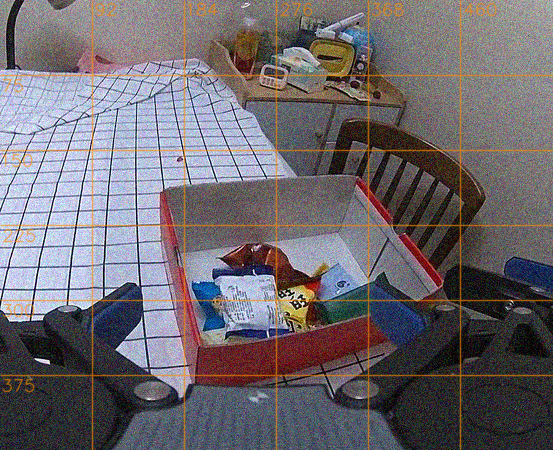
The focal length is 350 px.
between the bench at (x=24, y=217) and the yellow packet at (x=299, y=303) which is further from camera The farther one is the bench.
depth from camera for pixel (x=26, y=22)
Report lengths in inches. Roughly 29.4 inches.
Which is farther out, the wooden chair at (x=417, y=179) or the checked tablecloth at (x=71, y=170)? Probably the wooden chair.
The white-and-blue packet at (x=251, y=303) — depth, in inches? 13.6 inches.
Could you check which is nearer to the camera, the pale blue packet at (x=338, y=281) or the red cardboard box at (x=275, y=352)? The closer one is the red cardboard box.
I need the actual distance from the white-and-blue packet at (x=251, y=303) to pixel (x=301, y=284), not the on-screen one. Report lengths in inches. Around 3.1 inches.
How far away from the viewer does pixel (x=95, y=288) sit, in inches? About 15.8 inches.
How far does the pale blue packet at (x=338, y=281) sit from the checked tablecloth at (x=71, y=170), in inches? I get 19.6 inches.
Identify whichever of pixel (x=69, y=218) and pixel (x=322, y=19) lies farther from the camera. Pixel (x=322, y=19) is further.
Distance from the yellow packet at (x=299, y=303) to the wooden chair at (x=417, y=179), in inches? It's about 28.5 inches.
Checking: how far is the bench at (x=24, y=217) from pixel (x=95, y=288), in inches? Roughly 7.6 inches in a straight line.
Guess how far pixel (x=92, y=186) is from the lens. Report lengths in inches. 21.5 inches, roughly.
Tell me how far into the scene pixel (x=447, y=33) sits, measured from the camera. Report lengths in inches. Pixel (x=447, y=33) sits about 36.3 inches away.
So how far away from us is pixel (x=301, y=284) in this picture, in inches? That's 15.8 inches.
